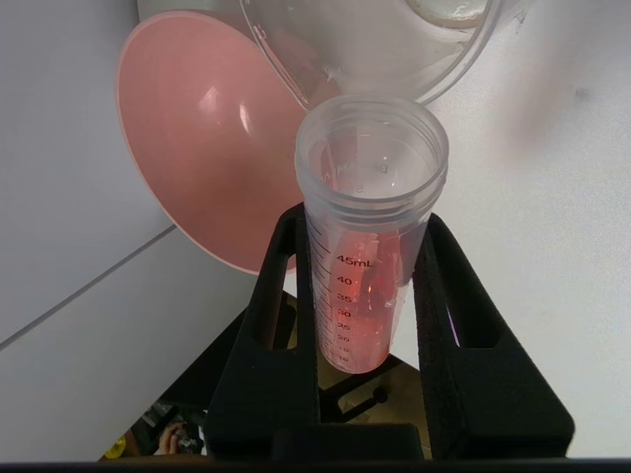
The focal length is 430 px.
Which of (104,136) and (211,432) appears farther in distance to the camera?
(104,136)

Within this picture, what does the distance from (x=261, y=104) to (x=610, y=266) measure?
225mm

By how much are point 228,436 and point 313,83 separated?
117mm

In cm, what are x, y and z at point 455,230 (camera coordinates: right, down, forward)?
(8.8, -0.4, 26.4)

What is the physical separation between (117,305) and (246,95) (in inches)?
10.63

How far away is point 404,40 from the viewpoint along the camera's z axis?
213 millimetres

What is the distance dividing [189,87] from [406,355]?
261mm

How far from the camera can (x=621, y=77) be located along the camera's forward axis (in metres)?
0.176

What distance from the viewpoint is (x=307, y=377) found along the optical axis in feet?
0.244

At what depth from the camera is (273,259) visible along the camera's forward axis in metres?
0.106

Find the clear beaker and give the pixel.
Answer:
[381,60]

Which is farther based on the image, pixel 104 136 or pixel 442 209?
pixel 104 136

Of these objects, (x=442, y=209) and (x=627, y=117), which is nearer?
(x=627, y=117)

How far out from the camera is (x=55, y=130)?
0.291 meters

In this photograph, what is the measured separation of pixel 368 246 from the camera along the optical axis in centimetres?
9.9

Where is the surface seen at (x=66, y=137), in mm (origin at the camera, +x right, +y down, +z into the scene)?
(-175, -70, 300)

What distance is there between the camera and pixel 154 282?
18.15 inches

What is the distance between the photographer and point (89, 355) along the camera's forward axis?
1.398 ft
